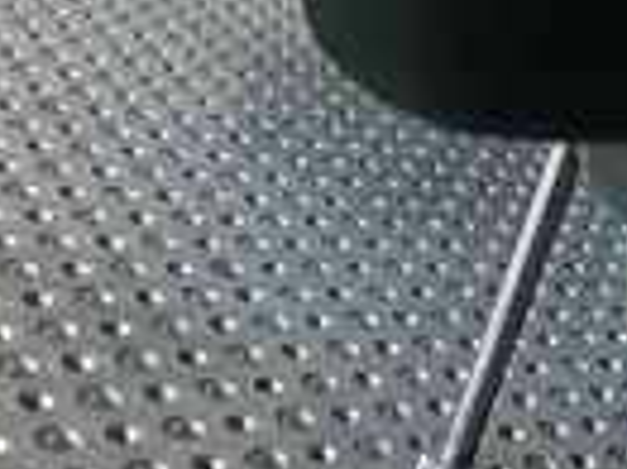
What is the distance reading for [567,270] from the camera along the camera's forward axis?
47.5cm

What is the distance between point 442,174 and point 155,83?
103 mm

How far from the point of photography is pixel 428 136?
55.0 cm

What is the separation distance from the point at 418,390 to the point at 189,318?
61mm

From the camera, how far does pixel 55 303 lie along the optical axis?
37.3cm

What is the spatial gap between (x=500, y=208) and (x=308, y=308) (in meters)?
0.13

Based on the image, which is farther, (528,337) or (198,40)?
(198,40)

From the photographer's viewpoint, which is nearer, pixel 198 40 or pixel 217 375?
pixel 217 375

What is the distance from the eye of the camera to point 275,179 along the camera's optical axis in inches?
18.89

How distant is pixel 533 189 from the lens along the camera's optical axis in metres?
0.53

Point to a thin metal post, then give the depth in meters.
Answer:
(500, 337), 0.326 meters

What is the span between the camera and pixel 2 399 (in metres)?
0.33

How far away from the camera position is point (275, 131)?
51.3 centimetres

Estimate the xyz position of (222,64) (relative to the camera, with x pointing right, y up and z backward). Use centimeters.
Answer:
(-3.3, 6.3, -56.1)

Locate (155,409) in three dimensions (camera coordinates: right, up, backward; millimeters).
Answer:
(-35, -40, -343)

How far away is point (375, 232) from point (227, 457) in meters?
0.14

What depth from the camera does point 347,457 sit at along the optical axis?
34.4cm
